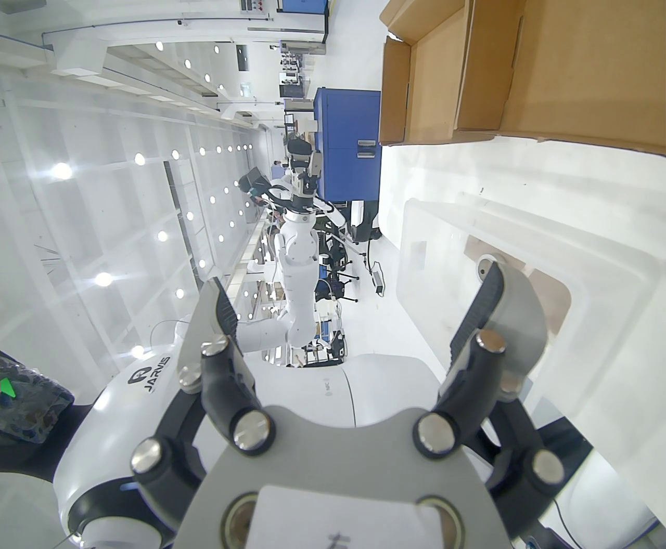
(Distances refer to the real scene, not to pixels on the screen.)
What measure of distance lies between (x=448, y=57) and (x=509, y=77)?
17.9 cm

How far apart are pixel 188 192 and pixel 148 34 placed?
304.3 centimetres

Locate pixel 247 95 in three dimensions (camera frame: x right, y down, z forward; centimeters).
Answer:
(-253.2, -447.0, 658.0)

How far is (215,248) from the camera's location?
22.809 feet

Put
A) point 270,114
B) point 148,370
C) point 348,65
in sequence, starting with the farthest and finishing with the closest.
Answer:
point 270,114
point 348,65
point 148,370

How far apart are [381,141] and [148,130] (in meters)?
6.026

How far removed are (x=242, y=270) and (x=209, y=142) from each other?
11.856ft

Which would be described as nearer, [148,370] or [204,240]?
[148,370]

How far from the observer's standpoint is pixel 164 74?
4.835 m

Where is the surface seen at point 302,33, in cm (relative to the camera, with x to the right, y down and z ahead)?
(-71.1, -411.8, 434.3)

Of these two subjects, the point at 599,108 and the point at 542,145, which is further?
the point at 542,145

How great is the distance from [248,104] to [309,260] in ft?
25.486

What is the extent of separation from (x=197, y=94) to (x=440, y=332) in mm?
8064

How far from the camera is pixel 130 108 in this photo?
4187 mm

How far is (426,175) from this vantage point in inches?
20.71

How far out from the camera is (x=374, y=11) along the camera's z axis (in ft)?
8.337

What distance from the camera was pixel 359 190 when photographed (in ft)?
4.913

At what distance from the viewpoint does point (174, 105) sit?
541.9 centimetres

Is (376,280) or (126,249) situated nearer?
(376,280)

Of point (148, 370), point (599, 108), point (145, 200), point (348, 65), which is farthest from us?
point (145, 200)

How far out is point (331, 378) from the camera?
0.487 metres

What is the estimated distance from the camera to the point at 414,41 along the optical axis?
51.7 centimetres

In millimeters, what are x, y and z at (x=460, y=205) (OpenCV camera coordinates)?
(198, -90, 411)
